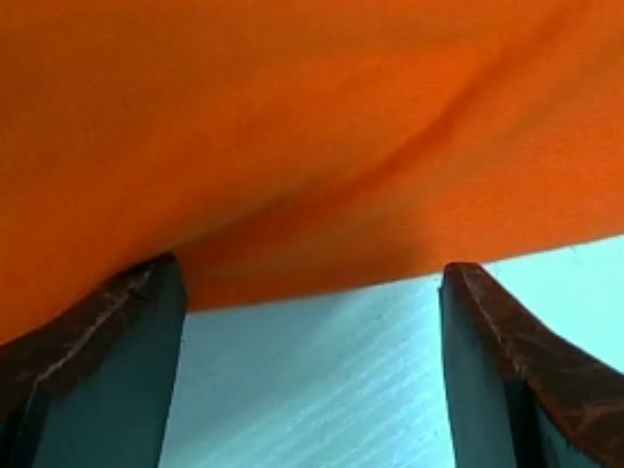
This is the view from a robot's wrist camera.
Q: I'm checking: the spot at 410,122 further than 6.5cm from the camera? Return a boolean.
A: True
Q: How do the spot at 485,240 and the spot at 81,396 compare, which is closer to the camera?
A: The spot at 81,396
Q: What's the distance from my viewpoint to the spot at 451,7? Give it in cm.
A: 15.2cm
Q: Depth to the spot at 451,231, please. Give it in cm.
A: 16.8cm
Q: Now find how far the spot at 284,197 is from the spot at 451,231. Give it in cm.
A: 3.5cm
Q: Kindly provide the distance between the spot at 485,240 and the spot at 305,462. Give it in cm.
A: 5.5cm
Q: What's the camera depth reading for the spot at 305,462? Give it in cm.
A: 17.6cm
